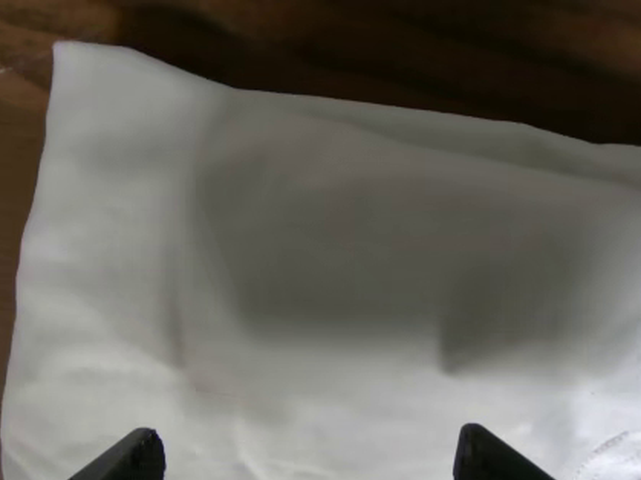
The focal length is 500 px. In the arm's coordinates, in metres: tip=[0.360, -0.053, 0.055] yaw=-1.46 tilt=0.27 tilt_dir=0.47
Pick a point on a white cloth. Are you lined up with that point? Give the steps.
White cloth: at (332, 277)
Going straight down, the gripper lands at: (310, 361)
Gap right in the picture ~ 0.006 m
Gap up in the picture ~ 0.025 m
Picture right, in the arm's axes = (cos(yaw), sin(yaw)) = (cos(-1.46), sin(-1.46)) = (0.111, -0.994)
Picture up, in the arm's axes = (-sin(yaw), cos(yaw)) = (0.994, 0.111)
Move = gap right * picture right + gap up * picture up = 0.006 * (0.111, -0.994) + 0.025 * (0.994, 0.111) = (0.026, -0.003) m
Goal = tip + move = (0.360, -0.053) + (0.026, -0.003) = (0.386, -0.056) m
Distance to move = sqrt(0.026**2 + (-0.003)**2) = 0.026 m
Lined up (within 0.02 m)? 0.026 >= 0.02, so no
